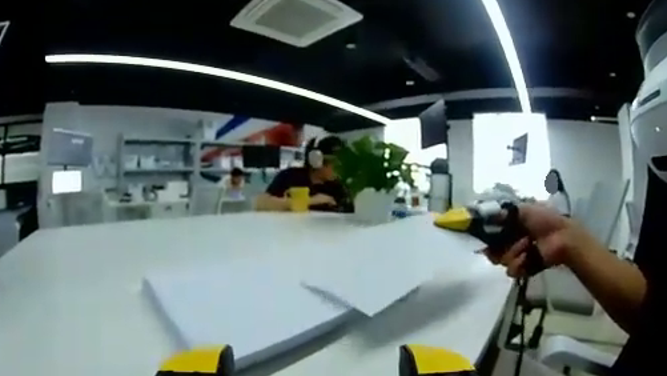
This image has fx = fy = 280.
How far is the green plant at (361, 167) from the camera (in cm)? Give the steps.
Real span ≈ 24.2 cm
Edges: (337, 173), (405, 157)
Span in the image = √((405 - 337)² + (173 - 157)²) = 70 px
Depth = focal length · real span / span in the image = 280 · 24.2 / 70 = 96.8 cm
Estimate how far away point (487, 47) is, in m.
2.63
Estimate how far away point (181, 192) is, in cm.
478.8
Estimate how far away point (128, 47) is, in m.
2.38
